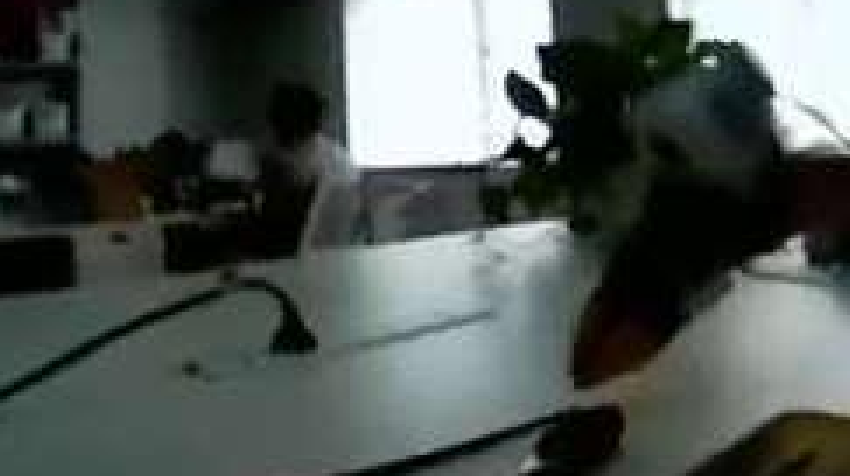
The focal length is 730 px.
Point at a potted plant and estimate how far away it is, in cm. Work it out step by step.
Location: (571, 152)
Endpoints: (524, 204), (644, 23)
Apparent size = √((644 - 524)² + (204 - 23)²) = 217 px
Actual size ≈ 34.1 cm
Distance from the camera = focal length · actual size / apparent size = 730 · 34.1 / 217 = 114.7 cm
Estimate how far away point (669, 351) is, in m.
0.526
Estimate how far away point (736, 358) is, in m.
0.487
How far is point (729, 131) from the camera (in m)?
0.353
